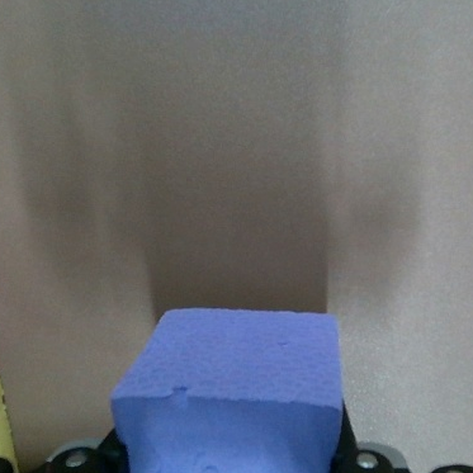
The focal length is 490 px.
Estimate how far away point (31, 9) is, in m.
0.170
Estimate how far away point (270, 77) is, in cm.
16.9
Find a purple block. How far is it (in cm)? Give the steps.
Location: (226, 407)
Edge pixels: (117, 427), (339, 427)
Size in the image = 339 - 117 = 222 px
True size ≈ 5.4 cm
Depth = focal length · true size / size in the image = 490 · 5.4 / 222 = 11.9 cm
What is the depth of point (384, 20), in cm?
16.2
